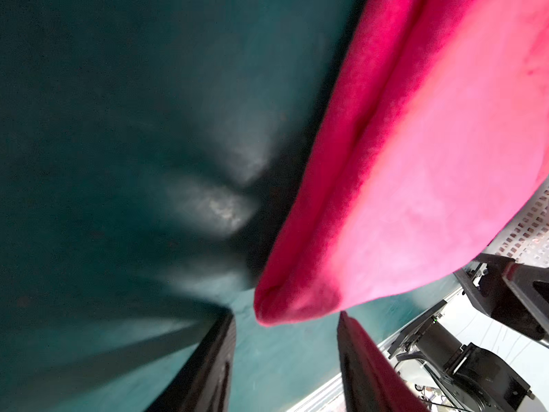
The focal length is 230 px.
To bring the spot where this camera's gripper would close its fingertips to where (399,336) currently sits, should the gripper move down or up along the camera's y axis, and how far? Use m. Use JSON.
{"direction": "down", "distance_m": 0.161}

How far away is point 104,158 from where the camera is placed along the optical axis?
0.156ft

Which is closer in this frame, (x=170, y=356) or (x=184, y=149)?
(x=184, y=149)

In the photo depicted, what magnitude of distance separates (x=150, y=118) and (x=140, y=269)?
0.04 metres

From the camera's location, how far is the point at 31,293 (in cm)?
5.4

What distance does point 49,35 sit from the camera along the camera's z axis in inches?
1.40

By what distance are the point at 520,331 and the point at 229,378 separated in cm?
31.5

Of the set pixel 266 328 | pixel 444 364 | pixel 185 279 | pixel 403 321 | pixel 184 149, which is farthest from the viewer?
pixel 444 364

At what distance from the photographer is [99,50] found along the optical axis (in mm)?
39

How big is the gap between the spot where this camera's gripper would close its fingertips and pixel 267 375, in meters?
0.08

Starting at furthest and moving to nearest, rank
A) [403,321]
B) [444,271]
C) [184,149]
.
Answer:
[403,321]
[444,271]
[184,149]

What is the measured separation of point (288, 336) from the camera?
0.459 feet

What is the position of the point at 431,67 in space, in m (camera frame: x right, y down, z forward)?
(0.041, -0.034, 0.057)

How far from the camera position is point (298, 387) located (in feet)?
0.69

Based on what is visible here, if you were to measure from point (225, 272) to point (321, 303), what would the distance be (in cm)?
4.5

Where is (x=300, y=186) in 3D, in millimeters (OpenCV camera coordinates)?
(9, -6, 78)

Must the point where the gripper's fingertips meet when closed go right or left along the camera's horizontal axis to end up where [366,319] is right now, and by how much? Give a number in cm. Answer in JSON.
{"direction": "right", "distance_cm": 7.7}

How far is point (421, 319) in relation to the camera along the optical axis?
415mm

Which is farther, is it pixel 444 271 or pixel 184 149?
pixel 444 271

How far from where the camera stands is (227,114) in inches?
2.12

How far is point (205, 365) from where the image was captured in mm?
70

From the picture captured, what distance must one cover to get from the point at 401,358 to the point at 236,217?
0.48 m

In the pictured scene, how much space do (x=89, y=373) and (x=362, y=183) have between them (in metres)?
0.10

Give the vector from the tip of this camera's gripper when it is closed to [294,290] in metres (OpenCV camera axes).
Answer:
(0.002, -0.019, -0.010)

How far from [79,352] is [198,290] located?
0.110 feet

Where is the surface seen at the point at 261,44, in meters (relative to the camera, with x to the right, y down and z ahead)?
(-0.003, -0.033, 0.049)

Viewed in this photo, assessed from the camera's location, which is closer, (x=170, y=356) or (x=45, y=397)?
(x=45, y=397)
